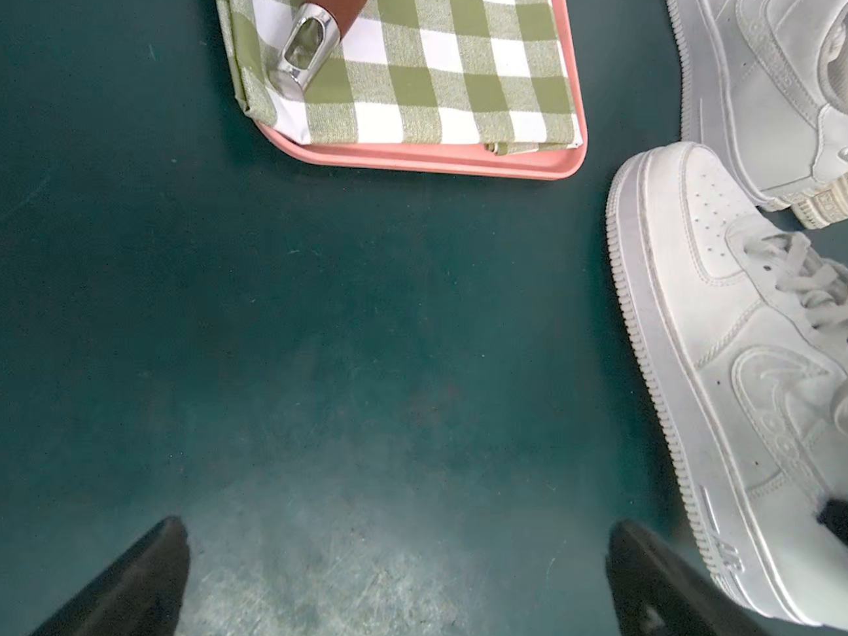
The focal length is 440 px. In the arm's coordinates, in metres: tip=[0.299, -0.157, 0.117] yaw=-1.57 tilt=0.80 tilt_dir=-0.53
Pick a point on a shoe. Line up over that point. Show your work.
Shoe: pixel (731, 340)
Where the gripper would land: (289, 476)
Gap right in the picture ≈ 0.241 m
Gap up in the picture ≈ 0.061 m
Picture right, in the arm's axes = (cos(yaw), sin(yaw)) = (cos(-1.57), sin(-1.57)) = (0.001, -1.000)
Picture up, in the arm's axes = (-sin(yaw), cos(yaw)) = (1.000, 0.001)
Move = gap right × picture right + gap up × picture up = 0.241 × (0.001, -1.000) + 0.061 × (1.000, 0.001) = (0.061, -0.241) m
New position = tip + move = (0.299, -0.157) + (0.061, -0.241) = (0.360, -0.398) m
Distance to move = √(0.061² + (-0.241)²) = 0.249 m
Lined up before moving (within 0.02 m)? 0.249 ≥ 0.02, so no
